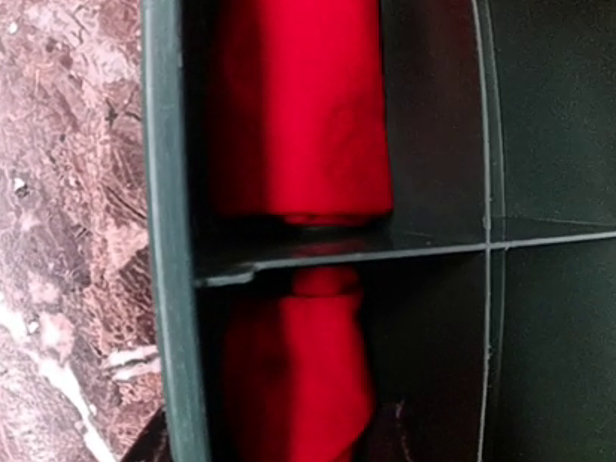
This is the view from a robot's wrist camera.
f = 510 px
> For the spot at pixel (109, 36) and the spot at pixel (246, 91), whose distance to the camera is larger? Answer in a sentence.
Of the spot at pixel (109, 36) and the spot at pixel (246, 91), the one with the larger depth is the spot at pixel (109, 36).
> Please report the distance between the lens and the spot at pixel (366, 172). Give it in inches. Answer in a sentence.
The range from the camera to the spot at pixel (366, 172) is 4.6 in.
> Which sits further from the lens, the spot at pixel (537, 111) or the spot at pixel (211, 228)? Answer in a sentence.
Between the spot at pixel (537, 111) and the spot at pixel (211, 228), the one that lies farther from the camera is the spot at pixel (537, 111).
